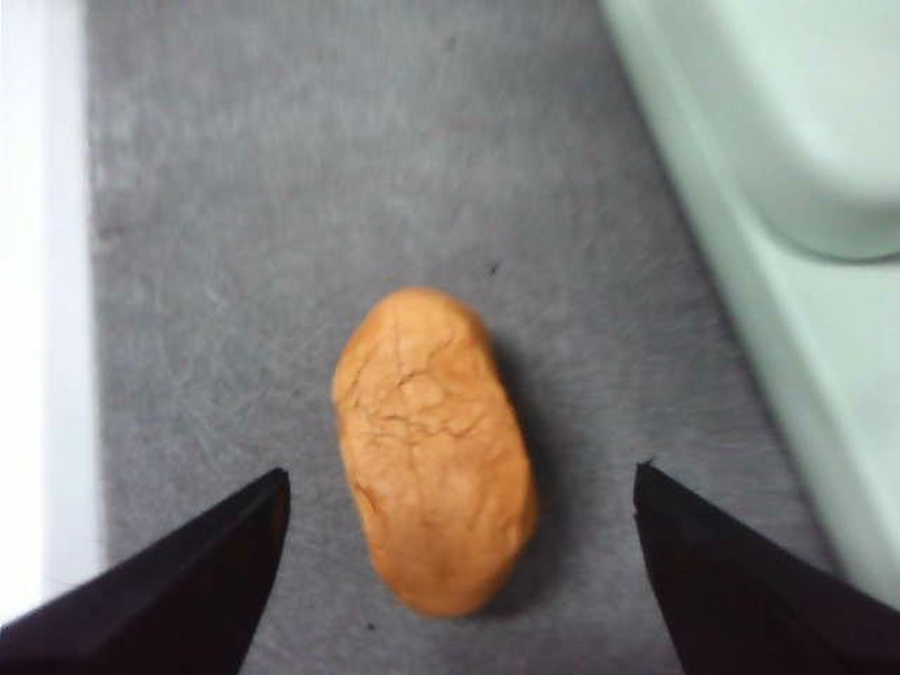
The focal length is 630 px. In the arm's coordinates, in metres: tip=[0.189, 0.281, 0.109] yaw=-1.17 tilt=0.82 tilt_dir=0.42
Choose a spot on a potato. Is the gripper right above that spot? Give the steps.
Potato: pixel (433, 447)
Where the gripper would land: (465, 520)
Error right in the image ≈ -0.008 m
Error up in the image ≈ 0.019 m
Image right, in the arm's axes = (cos(yaw), sin(yaw)) = (cos(-1.17), sin(-1.17)) = (0.390, -0.921)
Image up, in the arm's axes = (-sin(yaw), cos(yaw)) = (0.921, 0.390)
Move = error right × image right + error up × image up = -0.008 × (0.390, -0.921) + 0.019 × (0.921, 0.390) = (0.014, 0.015) m
Goal = tip + move = (0.189, 0.281) + (0.014, 0.015) = (0.203, 0.296) m
Length of the move = √(0.014² + 0.015²) = 0.021 m
Lined up (within 0.02 m)? 0.021 ≥ 0.02, so no
